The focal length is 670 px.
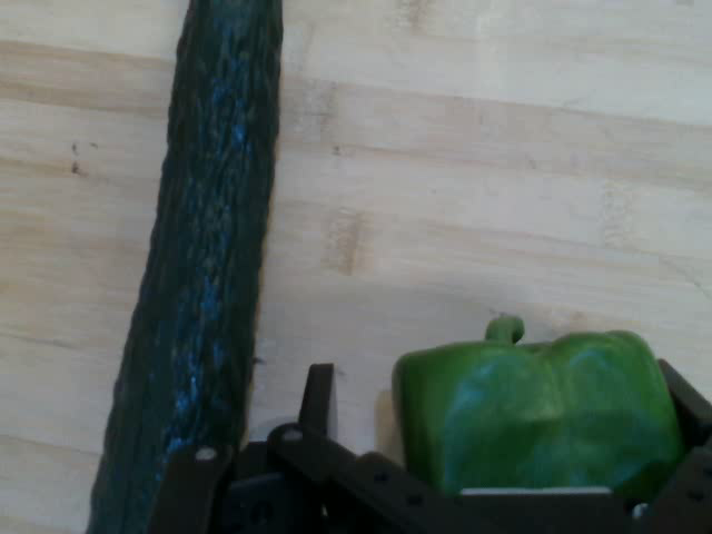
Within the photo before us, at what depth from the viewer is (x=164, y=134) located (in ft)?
0.801

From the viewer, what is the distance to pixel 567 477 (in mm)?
138

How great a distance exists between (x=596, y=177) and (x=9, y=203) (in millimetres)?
203

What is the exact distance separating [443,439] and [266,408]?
83 millimetres

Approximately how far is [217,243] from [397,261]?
0.196ft

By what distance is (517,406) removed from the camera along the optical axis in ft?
0.467

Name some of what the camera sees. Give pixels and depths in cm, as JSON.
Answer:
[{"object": "green bell pepper", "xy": [539, 405], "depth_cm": 14.3}, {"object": "long dark green cucumber", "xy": [200, 278], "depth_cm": 18.9}, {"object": "wooden cutting board", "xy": [501, 168], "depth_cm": 22.7}]

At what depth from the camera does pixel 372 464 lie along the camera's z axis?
0.113 metres

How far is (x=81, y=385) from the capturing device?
0.717 ft

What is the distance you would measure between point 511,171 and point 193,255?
4.25 inches

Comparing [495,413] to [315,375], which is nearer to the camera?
[495,413]

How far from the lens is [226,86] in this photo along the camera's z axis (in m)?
0.209

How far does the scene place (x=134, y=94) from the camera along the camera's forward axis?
0.823ft

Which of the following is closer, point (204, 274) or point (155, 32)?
point (204, 274)

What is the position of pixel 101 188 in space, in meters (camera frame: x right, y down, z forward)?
(-0.090, -0.028, 0.240)

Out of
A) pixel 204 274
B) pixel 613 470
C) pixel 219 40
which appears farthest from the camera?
pixel 219 40

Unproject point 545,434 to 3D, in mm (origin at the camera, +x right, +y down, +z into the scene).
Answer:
(39, 35, 141)

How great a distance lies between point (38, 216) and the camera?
0.239m
